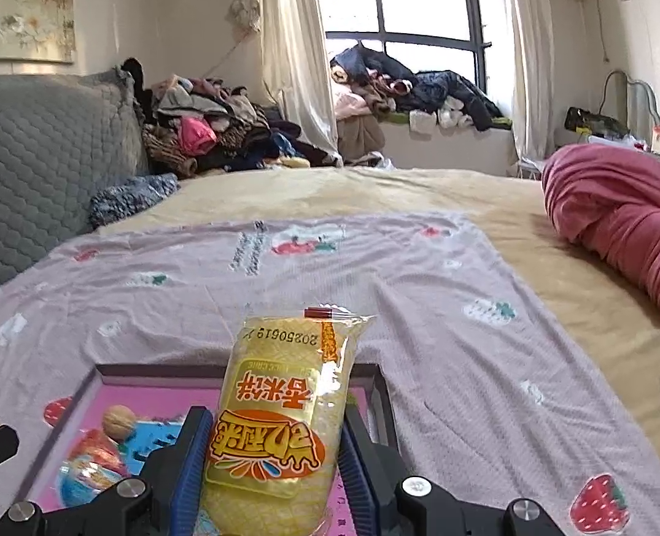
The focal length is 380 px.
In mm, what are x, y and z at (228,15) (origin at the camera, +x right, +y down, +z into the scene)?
(-609, -1787, 2119)

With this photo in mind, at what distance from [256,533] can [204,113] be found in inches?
74.83

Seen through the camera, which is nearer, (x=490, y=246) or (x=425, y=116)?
(x=490, y=246)

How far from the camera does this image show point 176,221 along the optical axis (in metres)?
0.942

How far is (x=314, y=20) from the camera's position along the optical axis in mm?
2094

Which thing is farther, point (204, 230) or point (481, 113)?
point (481, 113)

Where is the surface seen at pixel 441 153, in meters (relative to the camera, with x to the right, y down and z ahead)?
(0.836, -0.858, 2.635)

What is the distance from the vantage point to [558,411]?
0.307 m

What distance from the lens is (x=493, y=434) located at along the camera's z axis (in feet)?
0.960

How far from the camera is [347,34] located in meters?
2.831

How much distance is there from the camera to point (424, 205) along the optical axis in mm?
998

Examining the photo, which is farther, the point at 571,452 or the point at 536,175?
the point at 536,175

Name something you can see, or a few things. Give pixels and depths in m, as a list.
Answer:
- yellow snack packet (279,442): 0.093 m
- bed (341,191): 1.143 m

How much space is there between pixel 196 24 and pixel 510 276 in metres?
2.617

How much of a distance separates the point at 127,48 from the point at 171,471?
8.016 ft

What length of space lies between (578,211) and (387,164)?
1723 mm

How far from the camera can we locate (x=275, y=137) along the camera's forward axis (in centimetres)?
182.4

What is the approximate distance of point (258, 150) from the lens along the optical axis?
1773 millimetres
